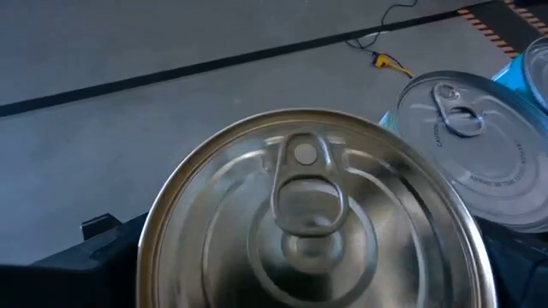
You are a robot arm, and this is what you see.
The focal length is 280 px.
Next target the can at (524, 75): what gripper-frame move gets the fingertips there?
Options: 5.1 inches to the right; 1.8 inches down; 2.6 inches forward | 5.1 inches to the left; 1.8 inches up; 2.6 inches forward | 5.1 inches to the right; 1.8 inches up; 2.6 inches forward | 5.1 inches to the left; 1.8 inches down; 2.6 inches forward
5.1 inches to the right; 1.8 inches up; 2.6 inches forward
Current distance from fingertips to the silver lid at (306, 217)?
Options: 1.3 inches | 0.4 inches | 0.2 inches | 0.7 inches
1.3 inches
